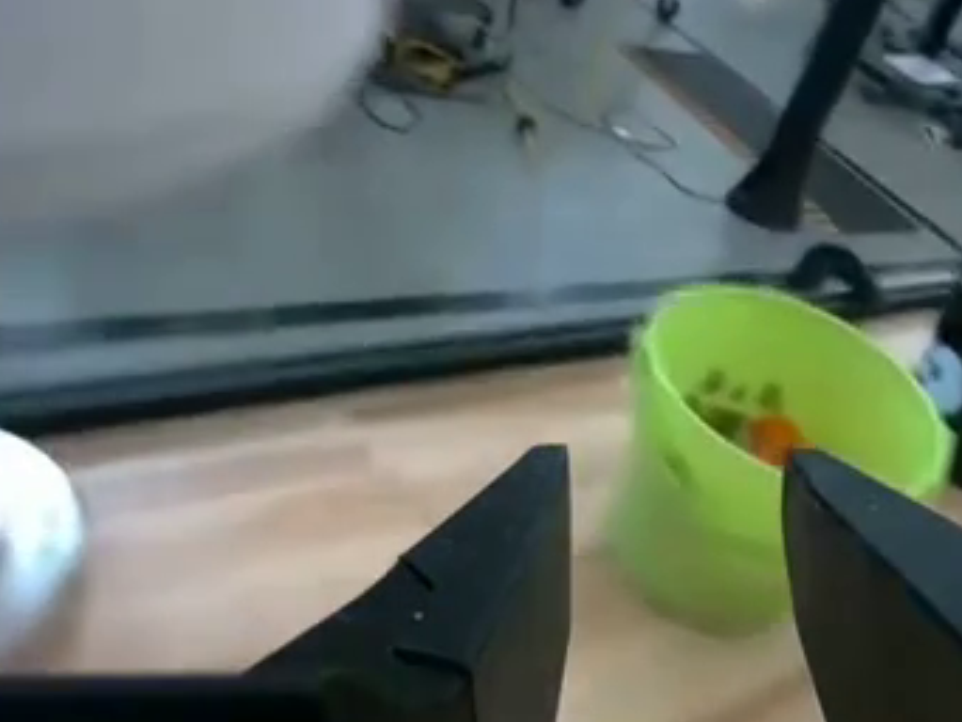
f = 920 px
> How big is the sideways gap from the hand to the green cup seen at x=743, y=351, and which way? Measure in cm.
6.7 centimeters to the right
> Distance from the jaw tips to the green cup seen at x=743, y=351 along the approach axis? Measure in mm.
362 millimeters
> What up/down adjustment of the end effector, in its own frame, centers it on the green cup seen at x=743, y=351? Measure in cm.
12.5 centimeters down
